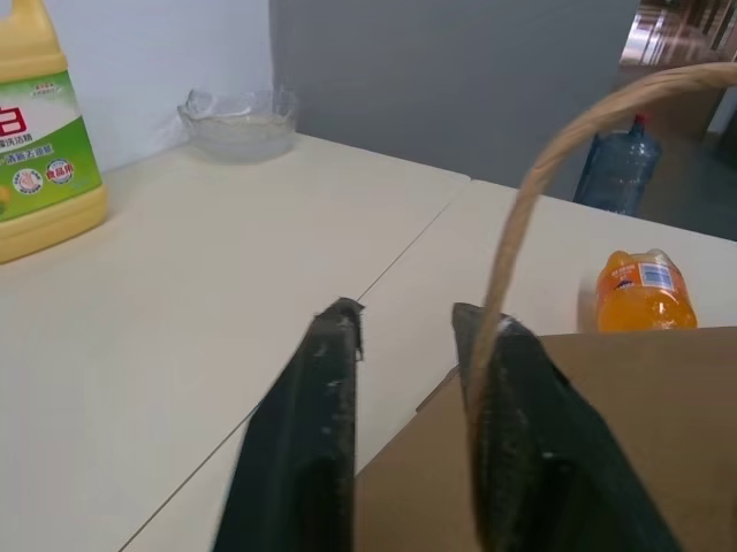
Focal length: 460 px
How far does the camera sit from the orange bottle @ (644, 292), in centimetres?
31cm
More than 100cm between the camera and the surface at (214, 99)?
Nope
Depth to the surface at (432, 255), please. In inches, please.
17in
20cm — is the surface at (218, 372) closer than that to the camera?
Nope
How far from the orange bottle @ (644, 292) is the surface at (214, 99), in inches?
25in
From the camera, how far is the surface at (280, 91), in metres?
0.78m
